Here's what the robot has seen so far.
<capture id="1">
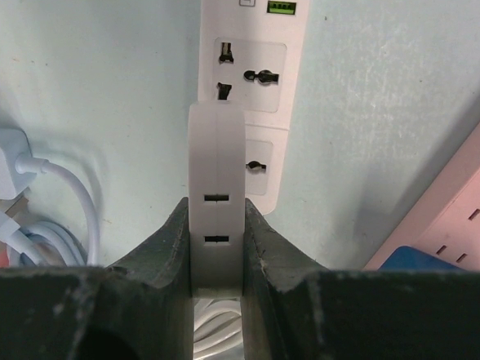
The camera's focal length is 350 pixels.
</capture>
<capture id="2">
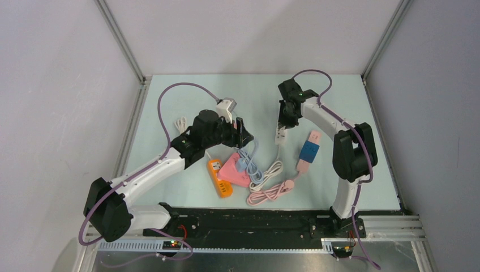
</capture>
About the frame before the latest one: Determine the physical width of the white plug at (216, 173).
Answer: 1.7 centimeters
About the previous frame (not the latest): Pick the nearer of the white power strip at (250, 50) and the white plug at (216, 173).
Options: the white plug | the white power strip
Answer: the white plug
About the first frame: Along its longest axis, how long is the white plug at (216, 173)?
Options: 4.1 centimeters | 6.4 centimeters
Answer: 6.4 centimeters
